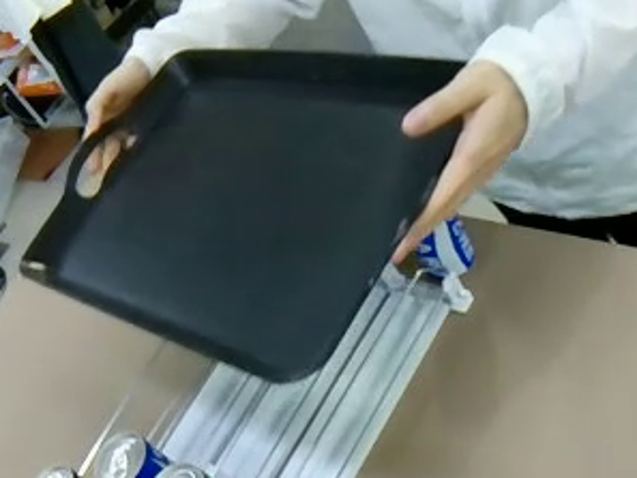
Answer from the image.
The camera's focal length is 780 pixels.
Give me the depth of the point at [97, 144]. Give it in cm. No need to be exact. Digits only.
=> 73
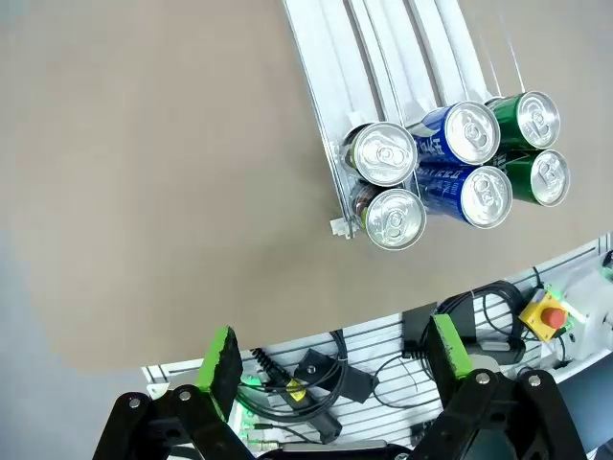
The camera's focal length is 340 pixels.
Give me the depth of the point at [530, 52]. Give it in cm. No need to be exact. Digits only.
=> 36
